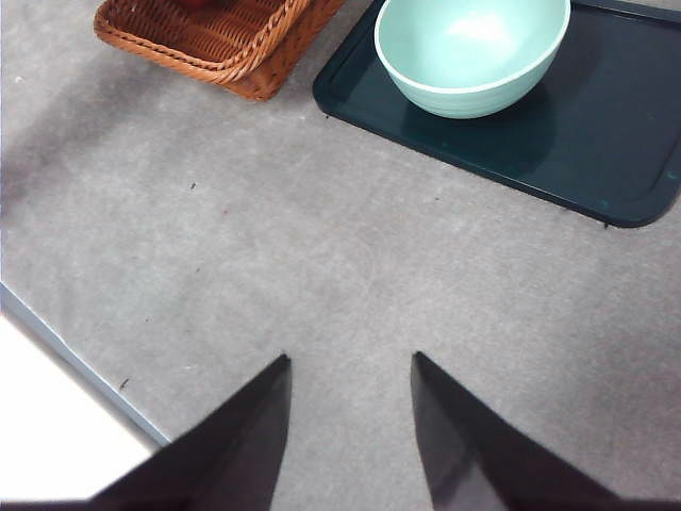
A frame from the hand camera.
Q1. Report fingertip-to-dark tray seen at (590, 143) range.
A: 259 mm
B: 140 mm
A1. A

Q2. Horizontal and vertical move so the jaws point at the wicker basket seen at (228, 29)?
A: right by 111 mm, then up by 104 mm
B: left by 111 mm, then up by 104 mm
C: left by 111 mm, then down by 104 mm
D: right by 111 mm, then down by 104 mm
A2. B

Q3. Which horizontal and vertical shift centers the end effector on the bowl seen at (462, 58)?
A: right by 84 mm, then down by 78 mm
B: left by 84 mm, then down by 78 mm
C: left by 84 mm, then up by 78 mm
D: right by 84 mm, then up by 78 mm
A3. D

Q4. Suppose you drive the end effector forward by 300 mm. Would you still come up short of the wicker basket?
A: Yes
B: No
A4. A

Q5. How far forward until the jaws are level with the bowl?
A: 184 mm
B: 283 mm
A5. B

